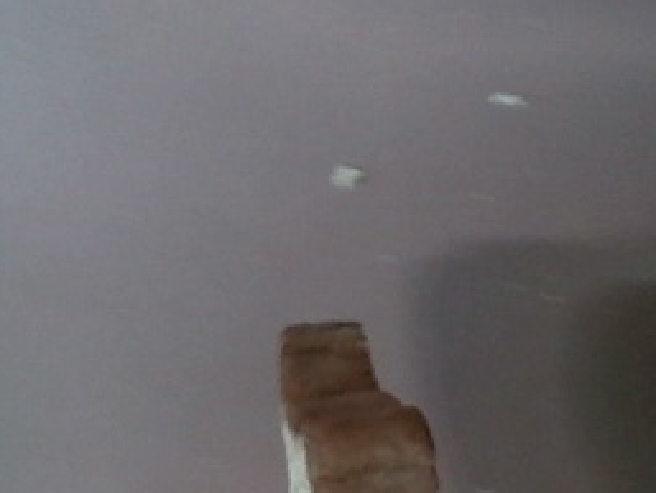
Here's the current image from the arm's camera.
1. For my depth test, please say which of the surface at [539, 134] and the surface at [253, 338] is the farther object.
I'd go with the surface at [253, 338].
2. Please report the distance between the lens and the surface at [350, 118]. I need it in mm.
About 318 millimetres from the camera.
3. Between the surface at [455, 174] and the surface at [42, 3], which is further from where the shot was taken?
The surface at [42, 3] sits farther back.
